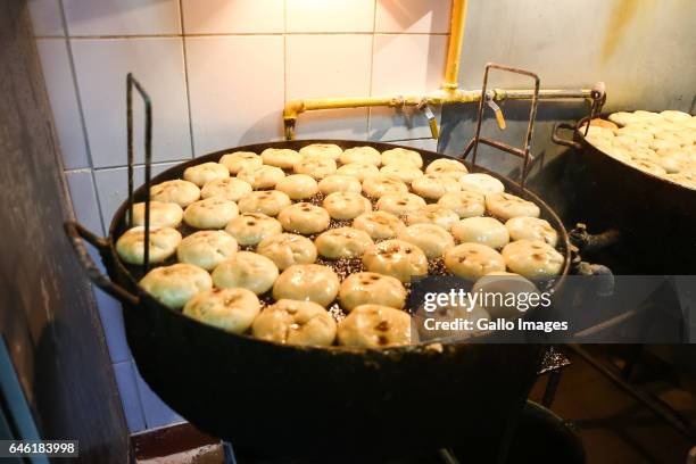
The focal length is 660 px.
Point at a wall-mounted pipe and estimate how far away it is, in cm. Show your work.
Position in the image: (417, 100)
Opposite edges: (283, 112), (590, 89)
Apparent span = sqrt((590 - 283)^2 + (112 - 89)^2) = 308 px
True span: about 64.4 cm
Depth = focal length * true span / apparent span = 660 * 64.4 / 308 = 138.0 cm
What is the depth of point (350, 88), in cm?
135.9
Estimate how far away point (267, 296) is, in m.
0.91
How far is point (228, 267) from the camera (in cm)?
90.0
